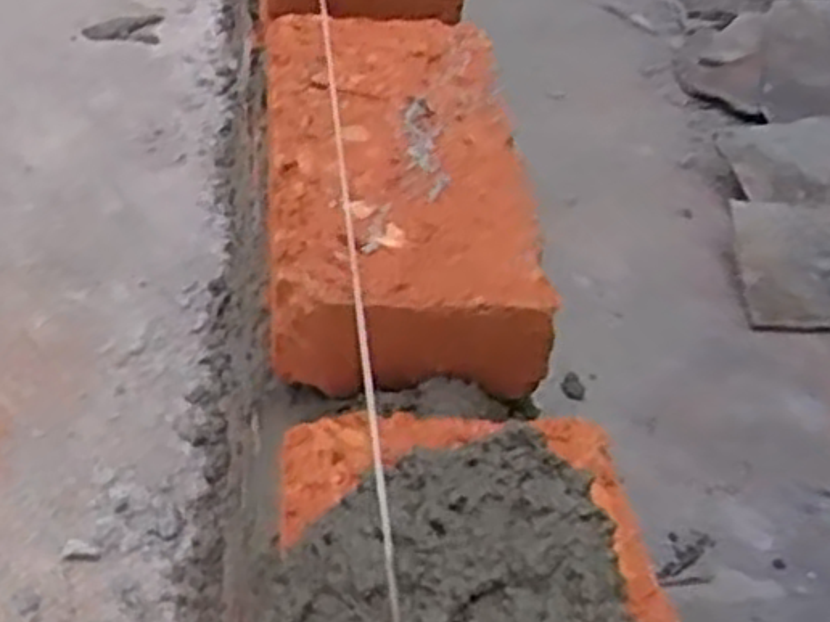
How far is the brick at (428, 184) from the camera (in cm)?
44.4
